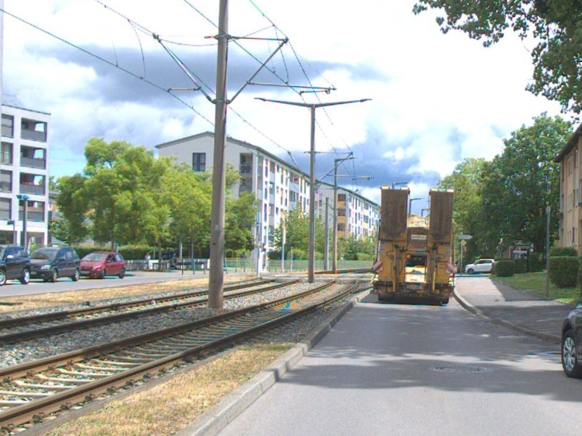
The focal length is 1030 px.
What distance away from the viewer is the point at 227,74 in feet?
94.3

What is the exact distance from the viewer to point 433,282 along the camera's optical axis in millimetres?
31389

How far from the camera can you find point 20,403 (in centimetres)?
1162

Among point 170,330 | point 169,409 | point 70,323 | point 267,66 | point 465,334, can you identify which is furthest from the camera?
point 267,66

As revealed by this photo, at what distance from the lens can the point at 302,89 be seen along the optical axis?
93.6ft

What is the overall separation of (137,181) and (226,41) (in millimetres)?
36184

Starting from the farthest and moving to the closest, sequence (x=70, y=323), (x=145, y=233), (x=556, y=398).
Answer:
(x=145, y=233)
(x=70, y=323)
(x=556, y=398)

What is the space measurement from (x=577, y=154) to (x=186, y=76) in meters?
51.8

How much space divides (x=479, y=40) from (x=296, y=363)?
1319cm

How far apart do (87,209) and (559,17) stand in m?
46.0

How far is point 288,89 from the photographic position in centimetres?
2855

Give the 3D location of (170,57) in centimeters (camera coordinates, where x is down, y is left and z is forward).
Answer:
(-422, 327, 2912)

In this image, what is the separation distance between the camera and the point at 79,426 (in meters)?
8.79

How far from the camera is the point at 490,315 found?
85.5 feet

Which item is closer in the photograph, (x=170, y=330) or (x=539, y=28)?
(x=539, y=28)

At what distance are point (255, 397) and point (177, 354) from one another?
691 cm

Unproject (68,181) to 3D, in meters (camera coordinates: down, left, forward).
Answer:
(-2.05, 13.26, 64.38)

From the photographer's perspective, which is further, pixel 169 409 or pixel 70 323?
pixel 70 323

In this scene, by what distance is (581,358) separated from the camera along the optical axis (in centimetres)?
1275

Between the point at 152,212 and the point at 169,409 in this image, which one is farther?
the point at 152,212

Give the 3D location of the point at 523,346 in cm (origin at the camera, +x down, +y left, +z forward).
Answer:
(216, -409, 1773)

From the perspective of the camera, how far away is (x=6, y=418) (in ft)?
35.6

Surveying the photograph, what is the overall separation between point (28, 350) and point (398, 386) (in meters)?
7.49
